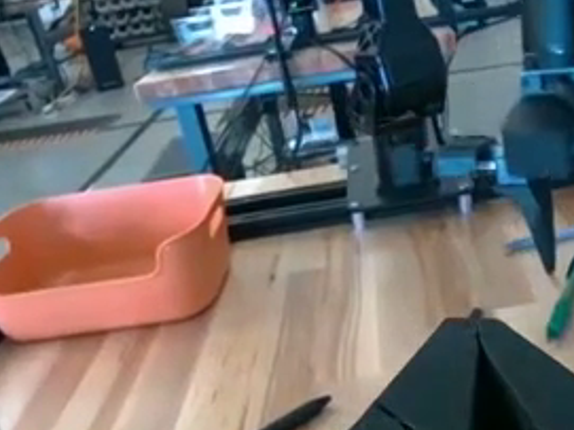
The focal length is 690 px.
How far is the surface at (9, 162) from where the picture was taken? 4591 mm
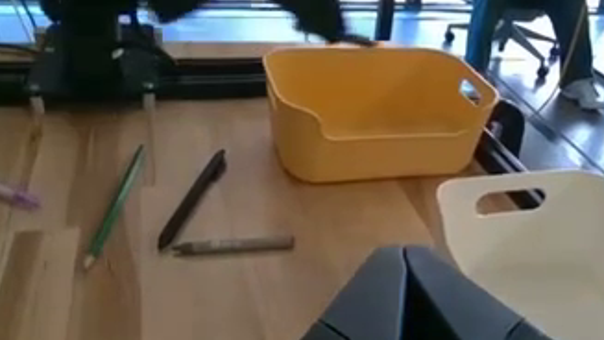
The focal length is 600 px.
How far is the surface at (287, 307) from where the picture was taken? 399 mm
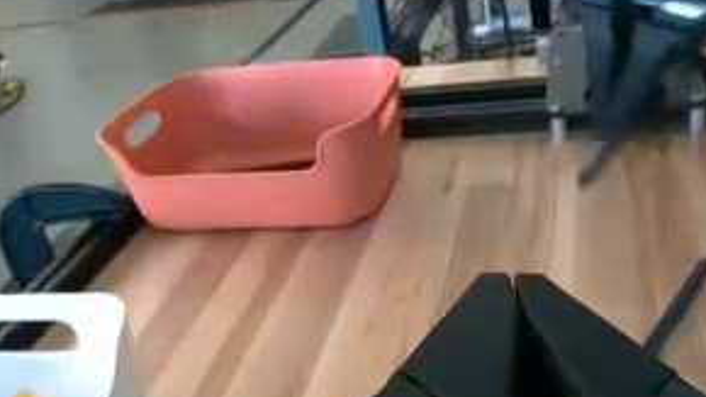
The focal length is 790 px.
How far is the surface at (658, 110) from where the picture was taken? 592 mm
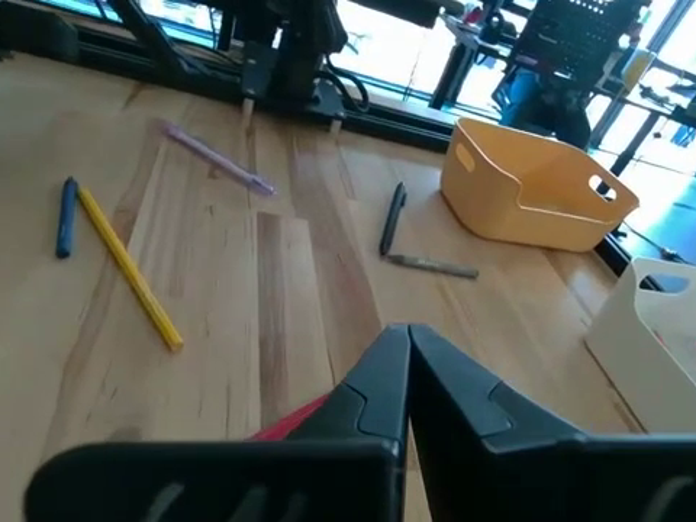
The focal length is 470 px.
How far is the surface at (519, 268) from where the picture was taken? 463 mm
